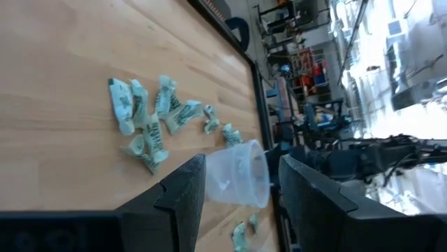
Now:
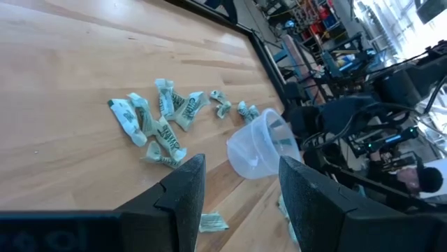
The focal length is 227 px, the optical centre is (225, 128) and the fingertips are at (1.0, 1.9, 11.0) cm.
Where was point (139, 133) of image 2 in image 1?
[129, 121]
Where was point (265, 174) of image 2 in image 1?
[230, 201]
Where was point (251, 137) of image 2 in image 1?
[230, 161]
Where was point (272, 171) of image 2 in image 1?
[239, 199]
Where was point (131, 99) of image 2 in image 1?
[132, 85]
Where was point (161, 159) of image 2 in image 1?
[141, 155]
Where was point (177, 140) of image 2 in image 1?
[161, 140]
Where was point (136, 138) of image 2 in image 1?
[124, 126]
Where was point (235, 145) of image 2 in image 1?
[212, 164]
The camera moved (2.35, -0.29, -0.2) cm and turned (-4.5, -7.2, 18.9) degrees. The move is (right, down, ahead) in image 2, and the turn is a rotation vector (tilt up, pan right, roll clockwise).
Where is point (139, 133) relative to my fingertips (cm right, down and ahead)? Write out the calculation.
Same point in image 1: (129, 121)
Lens distortion: small
Without the rotation = (129, 121) rotated by (4.5, 7.2, -18.9) degrees = (161, 130)
Disparity in x = 161 - 139 = 22 px
Pixels from centre = 161 - 225 = -64 px
Depth = (focal length × move right - pixels from centre × move ahead) / disparity = (227 × 2.35 - (-64) × (-0.2)) / 22 = (533.45 - 12.8) / 22 = 520.65 / 22 = 23.7 cm
Right of the camera = (x - centre x) × depth / focal length = (139 - 225) × 23.7 / 227 = -9.0 cm
Down from the camera = (y - centre y) × depth / focal length = (133 - 128) × 23.7 / 227 = 0.5 cm
From the fingertips = (right, down, depth) - fingertips = (-9.0, 0.5, 23.7) - (1.0, 1.9, 11.0) = (-10.0, -1.4, 12.7) cm
Between the fingers? no
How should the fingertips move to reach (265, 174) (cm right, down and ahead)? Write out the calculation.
Same point in image 1: (230, 201)
Lens distortion: small, but the parallax is too slight for a reliable depth
Depth ≈ 35.4 cm
Right of the camera = (x - centre x) × depth / focal length = (265 - 225) × 35.4 / 227 = 6.2 cm
Down from the camera = (y - centre y) × depth / focal length = (174 - 128) × 35.4 / 227 = 7.2 cm
From the fingertips = (right, down, depth) - fingertips = (6.2, 7.2, 35.4) - (1.0, 1.9, 11.0) = (5.2, 5.3, 24.4) cm
Between the fingers? no
